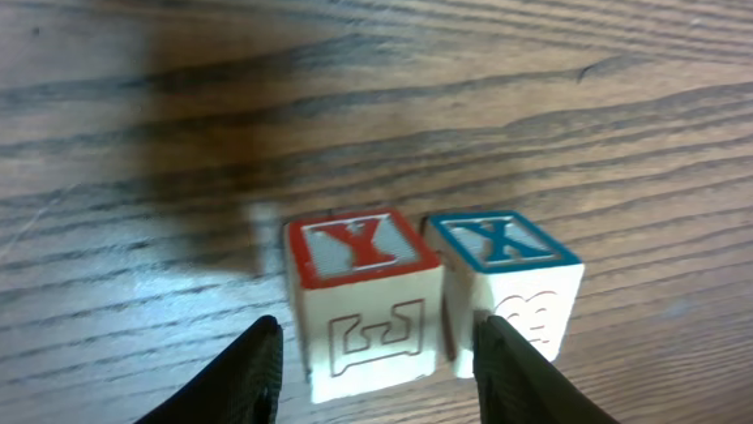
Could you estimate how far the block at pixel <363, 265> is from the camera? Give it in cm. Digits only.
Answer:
9
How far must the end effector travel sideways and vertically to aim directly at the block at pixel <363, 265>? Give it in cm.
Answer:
0 to the left, 2 up
